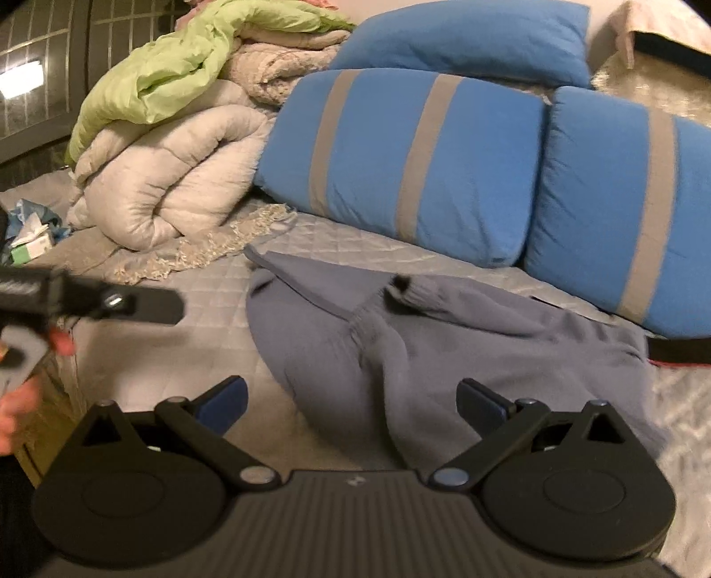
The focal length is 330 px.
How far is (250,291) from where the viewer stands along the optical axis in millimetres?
382

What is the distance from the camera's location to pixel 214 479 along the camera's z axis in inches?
2.01

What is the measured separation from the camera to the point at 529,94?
43.0 cm

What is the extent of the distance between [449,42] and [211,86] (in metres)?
0.53

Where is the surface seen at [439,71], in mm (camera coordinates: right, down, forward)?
(179, -478, 552)

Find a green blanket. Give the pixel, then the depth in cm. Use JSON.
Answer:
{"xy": [186, 67], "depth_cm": 45.7}

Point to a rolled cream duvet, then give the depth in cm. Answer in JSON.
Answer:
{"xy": [169, 178], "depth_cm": 55.6}

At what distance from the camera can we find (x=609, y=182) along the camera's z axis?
329 millimetres

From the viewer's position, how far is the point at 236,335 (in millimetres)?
351

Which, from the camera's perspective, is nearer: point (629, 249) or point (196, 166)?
point (629, 249)

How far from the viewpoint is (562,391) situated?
18.7 centimetres

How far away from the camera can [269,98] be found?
0.68 metres

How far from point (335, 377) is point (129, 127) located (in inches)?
25.30

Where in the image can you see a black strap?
(676,349)

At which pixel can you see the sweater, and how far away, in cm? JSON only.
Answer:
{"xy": [445, 355], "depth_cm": 27.4}

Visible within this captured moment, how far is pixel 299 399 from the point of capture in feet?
0.84

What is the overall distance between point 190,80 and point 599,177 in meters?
0.71

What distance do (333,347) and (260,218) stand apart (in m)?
0.46

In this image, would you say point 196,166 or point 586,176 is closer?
point 586,176

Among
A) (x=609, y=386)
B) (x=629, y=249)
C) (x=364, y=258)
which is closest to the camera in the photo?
(x=609, y=386)

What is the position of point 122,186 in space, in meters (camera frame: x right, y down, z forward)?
(-0.441, -0.217, 0.489)
